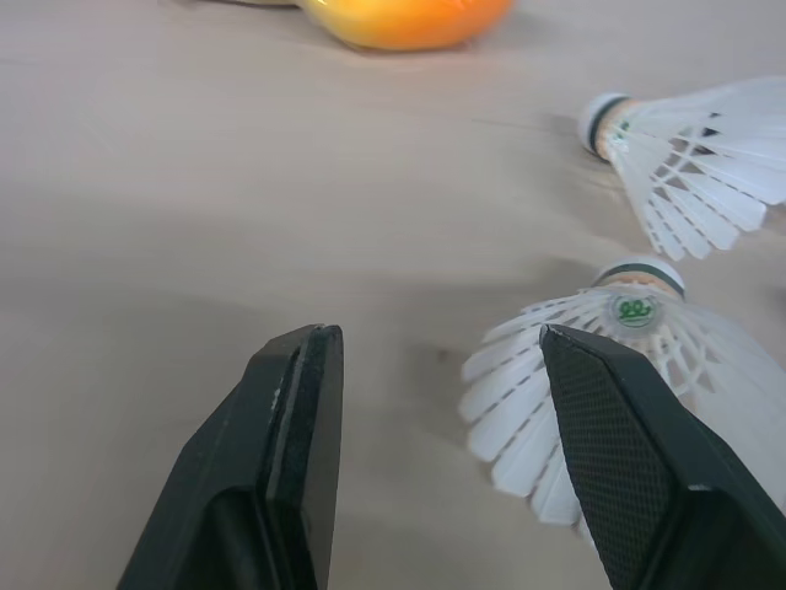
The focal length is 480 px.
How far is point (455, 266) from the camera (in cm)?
14.9
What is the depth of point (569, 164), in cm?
19.3
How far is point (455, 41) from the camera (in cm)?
26.3
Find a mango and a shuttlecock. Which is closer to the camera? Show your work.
Mango: at (405, 19), depth ≈ 24.4 cm
Shuttlecock: at (513, 400), depth ≈ 12.3 cm
Depths: 12.3 < 24.4
Answer: shuttlecock
